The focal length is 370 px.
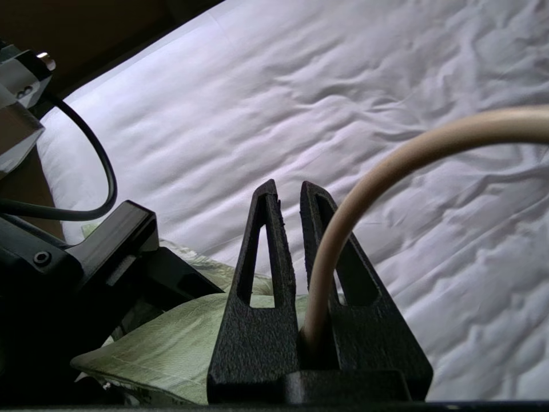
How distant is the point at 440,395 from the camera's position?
418 millimetres

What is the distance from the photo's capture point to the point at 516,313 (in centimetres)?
43.5

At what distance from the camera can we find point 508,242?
1.518 ft

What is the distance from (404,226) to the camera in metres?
0.489

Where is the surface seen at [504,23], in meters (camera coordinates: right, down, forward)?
(0.353, -0.281, 0.568)

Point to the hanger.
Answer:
[410,160]

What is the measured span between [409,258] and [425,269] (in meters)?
0.022

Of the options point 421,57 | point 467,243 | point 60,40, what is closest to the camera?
point 467,243

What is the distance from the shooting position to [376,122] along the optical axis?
21.26 inches

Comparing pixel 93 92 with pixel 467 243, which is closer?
pixel 467 243

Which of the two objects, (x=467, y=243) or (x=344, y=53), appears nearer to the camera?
(x=467, y=243)

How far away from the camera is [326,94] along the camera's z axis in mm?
564

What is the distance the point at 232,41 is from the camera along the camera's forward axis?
610mm

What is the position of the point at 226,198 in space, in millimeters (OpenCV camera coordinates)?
(-70, -11, 521)

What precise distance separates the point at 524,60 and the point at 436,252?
0.324m

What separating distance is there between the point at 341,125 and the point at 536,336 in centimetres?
35.8

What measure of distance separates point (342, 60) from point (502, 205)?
31.3cm

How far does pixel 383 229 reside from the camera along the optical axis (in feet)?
1.615

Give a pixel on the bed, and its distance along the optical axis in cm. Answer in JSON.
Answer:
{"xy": [324, 103], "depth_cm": 55.9}
